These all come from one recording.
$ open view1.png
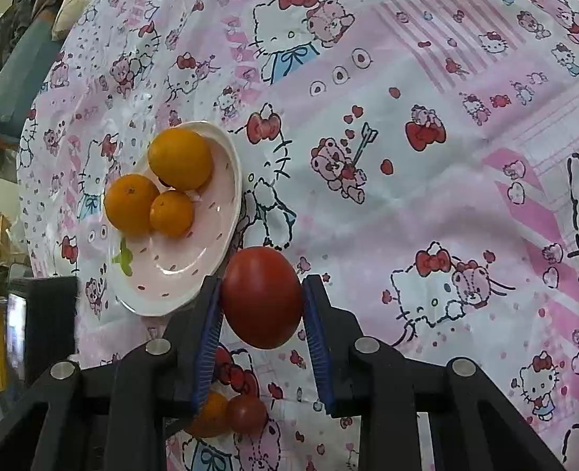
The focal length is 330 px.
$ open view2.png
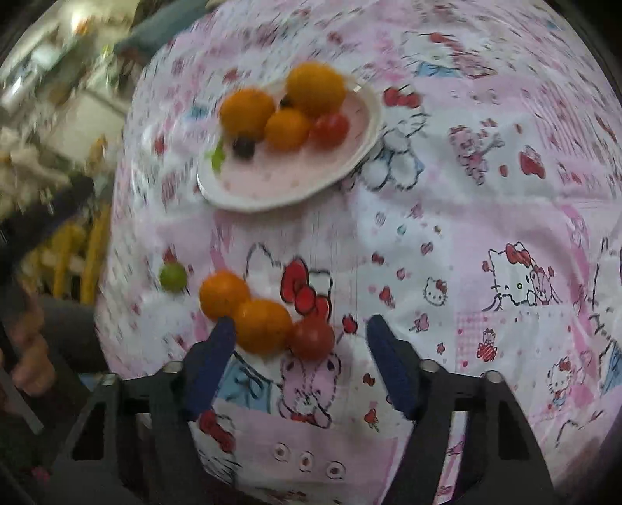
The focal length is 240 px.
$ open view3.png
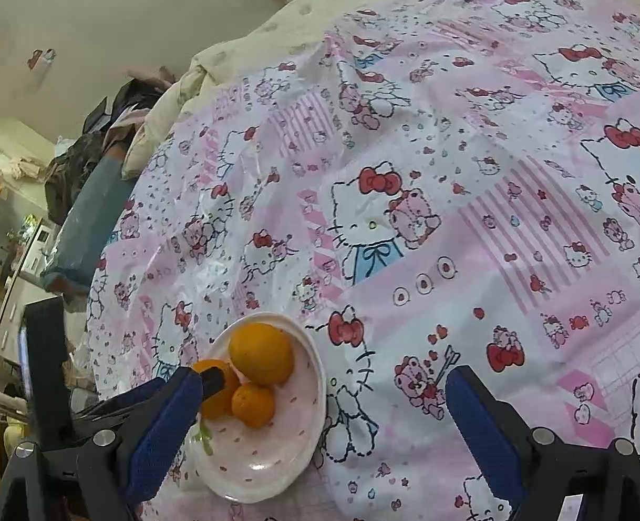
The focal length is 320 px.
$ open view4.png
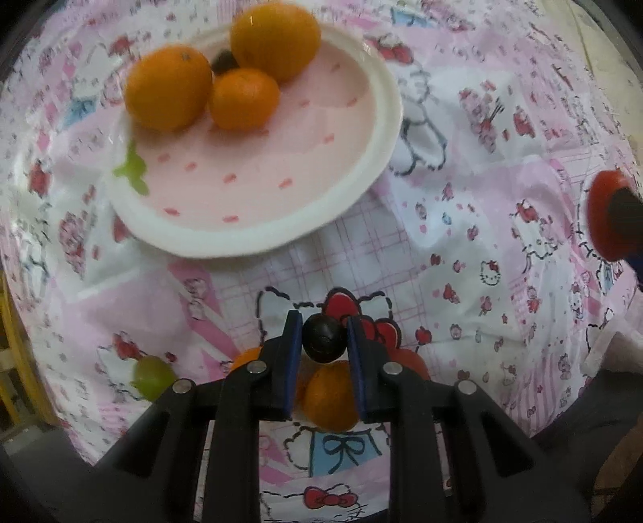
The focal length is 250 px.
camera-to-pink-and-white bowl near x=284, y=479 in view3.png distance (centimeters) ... 22.5
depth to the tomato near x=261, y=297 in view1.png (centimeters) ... 10.8
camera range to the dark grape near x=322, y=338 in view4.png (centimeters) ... 11.1
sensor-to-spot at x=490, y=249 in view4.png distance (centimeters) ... 14.3
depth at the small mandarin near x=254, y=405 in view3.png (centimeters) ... 27.9
